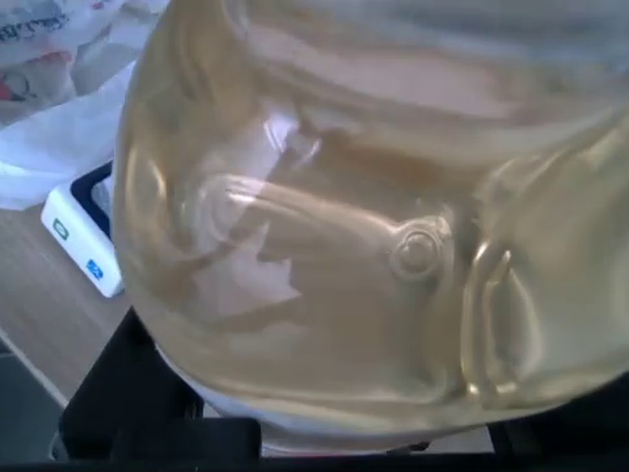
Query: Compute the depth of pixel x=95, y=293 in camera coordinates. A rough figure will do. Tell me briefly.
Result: The depth of pixel x=95, y=293 is 15 inches.
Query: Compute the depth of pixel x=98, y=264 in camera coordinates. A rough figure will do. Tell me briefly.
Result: The depth of pixel x=98, y=264 is 13 inches.
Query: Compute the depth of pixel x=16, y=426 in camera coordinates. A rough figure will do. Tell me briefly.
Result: The depth of pixel x=16, y=426 is 32 inches.
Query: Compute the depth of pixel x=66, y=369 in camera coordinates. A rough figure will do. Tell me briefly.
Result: The depth of pixel x=66, y=369 is 13 inches.
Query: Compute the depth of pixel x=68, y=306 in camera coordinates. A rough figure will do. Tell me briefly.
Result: The depth of pixel x=68, y=306 is 14 inches.
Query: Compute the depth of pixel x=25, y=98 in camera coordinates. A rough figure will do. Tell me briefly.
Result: The depth of pixel x=25, y=98 is 16 inches.
